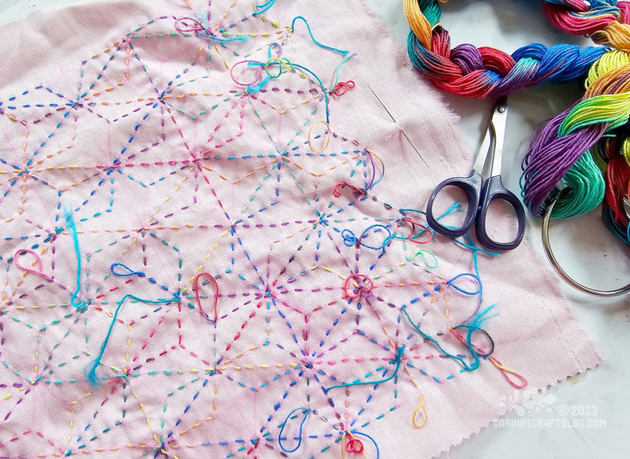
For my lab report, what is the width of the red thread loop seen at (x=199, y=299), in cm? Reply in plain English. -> The real width of the red thread loop seen at (x=199, y=299) is roughly 1.3 centimetres.
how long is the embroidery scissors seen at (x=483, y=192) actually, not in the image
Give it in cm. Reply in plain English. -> At its longest, the embroidery scissors seen at (x=483, y=192) measures roughly 8.4 centimetres.
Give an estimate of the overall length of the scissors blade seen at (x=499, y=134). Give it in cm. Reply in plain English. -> A ruler laid along the scissors blade seen at (x=499, y=134) would read about 4.6 centimetres.
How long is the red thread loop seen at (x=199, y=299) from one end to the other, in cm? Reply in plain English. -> The length of the red thread loop seen at (x=199, y=299) is about 2.9 centimetres.
